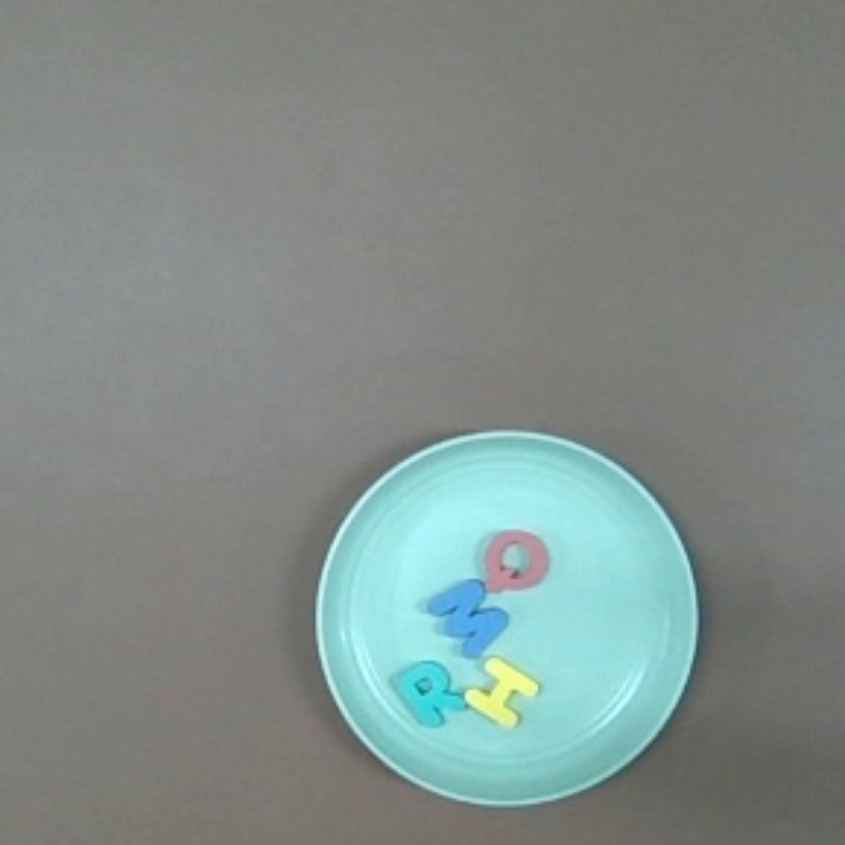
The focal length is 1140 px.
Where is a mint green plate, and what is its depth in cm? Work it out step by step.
Position in the image: (606, 633)
Endpoints: (317, 619), (697, 619)
Span in pixels = 697 - 317 = 380 px
True span ≈ 20.0 cm
Distance = focal length × true span / span in pixels = 1140 × 20.0 / 380 = 60.0 cm
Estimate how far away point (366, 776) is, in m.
0.634
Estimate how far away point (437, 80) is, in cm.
59.6
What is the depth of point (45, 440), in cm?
62.3
